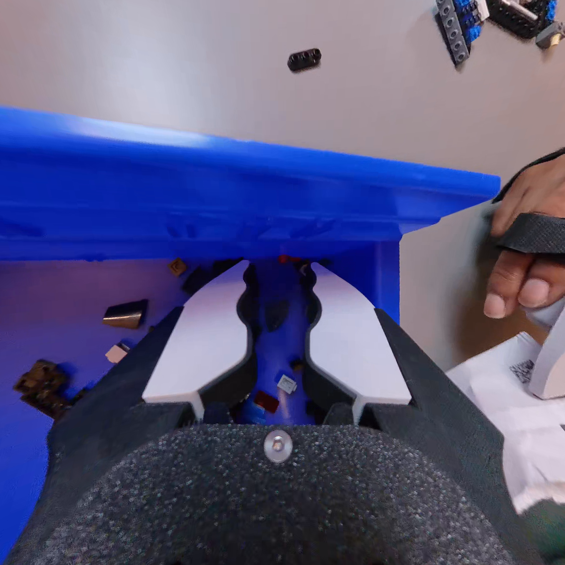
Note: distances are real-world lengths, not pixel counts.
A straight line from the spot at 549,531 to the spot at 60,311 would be 41.4 centimeters long.
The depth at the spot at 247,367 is 7.1 centimeters.
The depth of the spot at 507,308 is 14.2 centimeters.
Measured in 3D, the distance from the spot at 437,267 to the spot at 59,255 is 24.4 centimeters.
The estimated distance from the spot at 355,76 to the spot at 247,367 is 20.2 centimeters.
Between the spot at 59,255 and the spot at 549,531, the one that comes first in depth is the spot at 59,255.
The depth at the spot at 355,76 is 16.4 centimeters.
